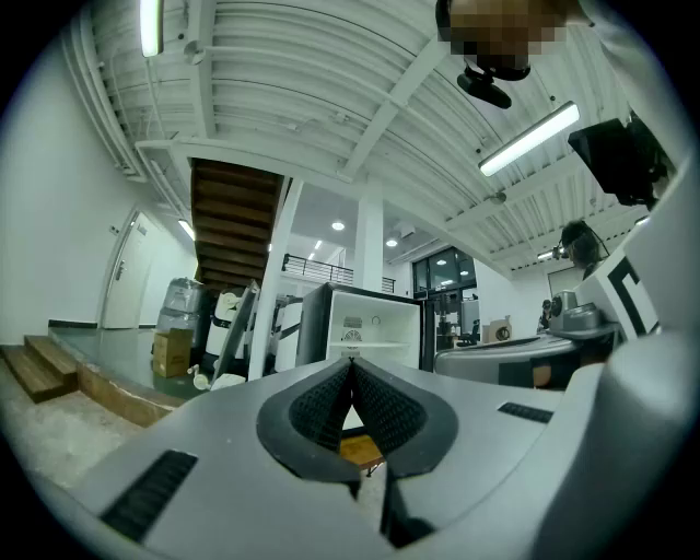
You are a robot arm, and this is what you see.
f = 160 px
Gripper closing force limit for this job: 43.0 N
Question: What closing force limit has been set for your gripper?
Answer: The gripper closing force limit is set to 43.0 N.

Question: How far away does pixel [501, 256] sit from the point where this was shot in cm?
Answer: 356 cm

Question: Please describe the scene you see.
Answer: You are in a bright, white-walled indoor space with a ribbed ceiling and long strip lights. A wooden staircase, a doorway and some boxes and equipment are in the background, and an open cabinet with a white interior stands in front of your dark gripper fingers. A person with a blurred face leans in at the top right.

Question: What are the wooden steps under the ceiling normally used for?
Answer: They are used for walking up and down between floors.

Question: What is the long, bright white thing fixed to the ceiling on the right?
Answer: A strip light

